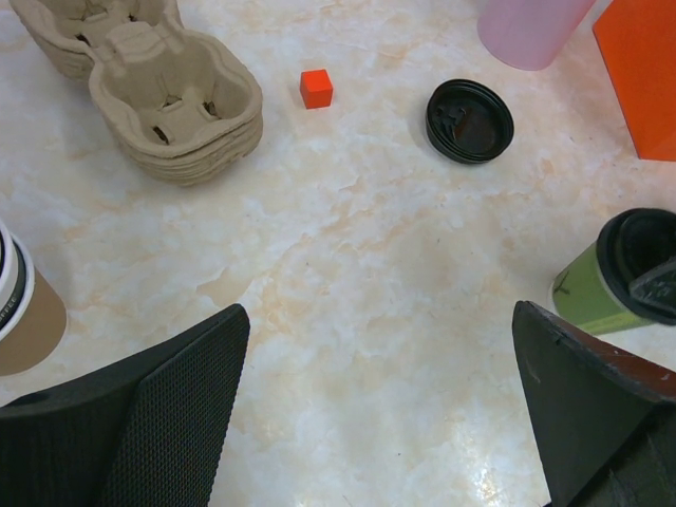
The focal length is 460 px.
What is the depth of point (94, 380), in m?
0.085
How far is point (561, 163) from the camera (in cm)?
49.8
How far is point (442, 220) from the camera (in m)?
0.434
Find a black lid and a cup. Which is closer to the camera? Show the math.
Black lid: pixel (467, 113), depth: about 47.2 cm
Cup: pixel (644, 237), depth: about 32.9 cm
Compare the depths: 32.9 < 47.2
Closer to the camera: cup
